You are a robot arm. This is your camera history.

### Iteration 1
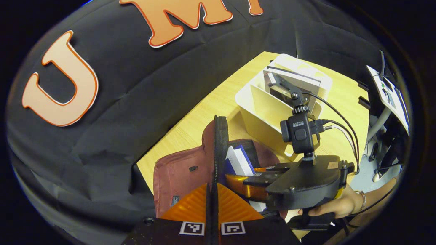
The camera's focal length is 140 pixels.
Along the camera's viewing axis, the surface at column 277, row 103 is 15 inches out.
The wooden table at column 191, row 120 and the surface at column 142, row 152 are 12 inches apart.
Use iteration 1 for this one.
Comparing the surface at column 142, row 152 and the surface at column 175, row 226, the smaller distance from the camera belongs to the surface at column 175, row 226.

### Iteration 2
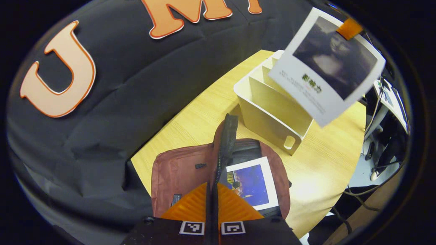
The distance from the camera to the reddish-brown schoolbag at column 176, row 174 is 13 inches.
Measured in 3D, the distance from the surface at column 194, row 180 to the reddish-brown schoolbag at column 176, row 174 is 2 inches.
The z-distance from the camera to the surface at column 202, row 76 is 24 inches.
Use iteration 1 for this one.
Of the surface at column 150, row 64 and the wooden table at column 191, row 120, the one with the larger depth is the wooden table at column 191, row 120.
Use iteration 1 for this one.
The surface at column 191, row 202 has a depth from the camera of 4 inches.
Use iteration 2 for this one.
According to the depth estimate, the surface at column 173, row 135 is 23 inches from the camera.
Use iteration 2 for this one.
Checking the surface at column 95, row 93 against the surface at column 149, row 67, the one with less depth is the surface at column 95, row 93.
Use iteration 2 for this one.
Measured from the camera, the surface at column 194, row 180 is 13 inches away.
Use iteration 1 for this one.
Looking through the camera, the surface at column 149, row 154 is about 24 inches away.
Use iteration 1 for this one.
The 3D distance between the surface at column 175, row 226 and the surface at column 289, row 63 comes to 23 inches.
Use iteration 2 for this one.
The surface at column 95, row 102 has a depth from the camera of 10 inches.
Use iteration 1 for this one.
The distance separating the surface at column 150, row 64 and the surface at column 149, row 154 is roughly 20 inches.
